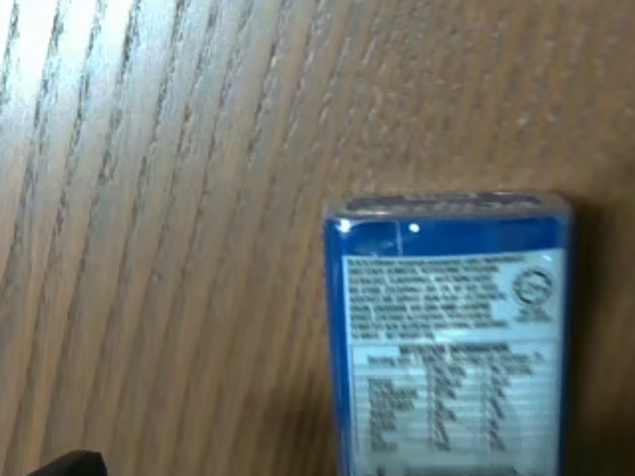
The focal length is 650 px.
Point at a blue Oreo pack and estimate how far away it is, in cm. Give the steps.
Position in the image: (447, 260)
Edge pixels: (334, 403), (560, 403)
Apparent size = 560 − 334 = 226 px
Physical size ≈ 3.8 cm
Depth = focal length × physical size ÷ apparent size = 650 × 3.8 ÷ 226 = 10.9 cm
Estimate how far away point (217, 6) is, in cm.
11.4
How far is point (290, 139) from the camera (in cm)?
11.9
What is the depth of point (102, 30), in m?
0.115
